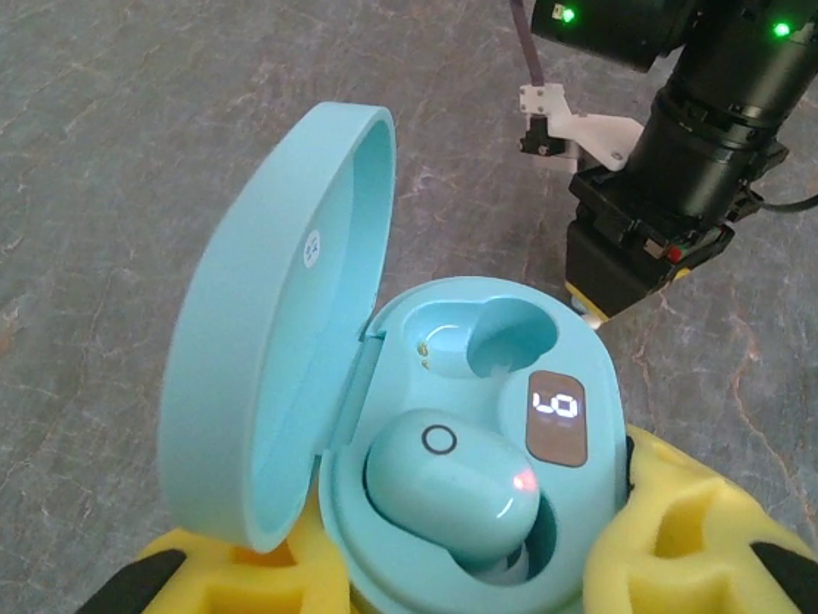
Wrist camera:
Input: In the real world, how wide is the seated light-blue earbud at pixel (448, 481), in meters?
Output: 0.015 m
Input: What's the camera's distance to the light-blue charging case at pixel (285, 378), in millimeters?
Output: 77 mm
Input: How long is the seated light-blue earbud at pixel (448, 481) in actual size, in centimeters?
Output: 2.1 cm
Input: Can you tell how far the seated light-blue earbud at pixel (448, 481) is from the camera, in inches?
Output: 2.6 in
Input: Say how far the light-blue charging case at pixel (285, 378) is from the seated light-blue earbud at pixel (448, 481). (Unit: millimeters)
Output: 26 mm
